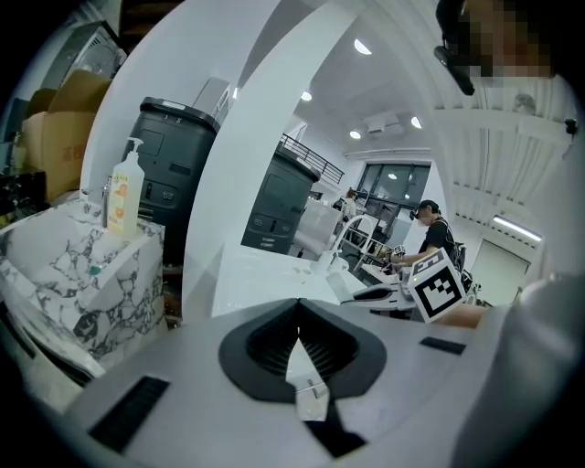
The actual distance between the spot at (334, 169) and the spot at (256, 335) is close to 754.8cm.
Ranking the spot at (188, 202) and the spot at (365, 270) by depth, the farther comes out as the spot at (365, 270).
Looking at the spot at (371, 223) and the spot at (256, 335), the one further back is the spot at (371, 223).
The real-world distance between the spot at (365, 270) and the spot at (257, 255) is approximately 114.2cm.
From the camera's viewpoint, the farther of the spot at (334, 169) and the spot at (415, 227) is the spot at (334, 169).
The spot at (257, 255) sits 55.1cm from the camera.
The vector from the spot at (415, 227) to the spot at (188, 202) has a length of 553.3cm.
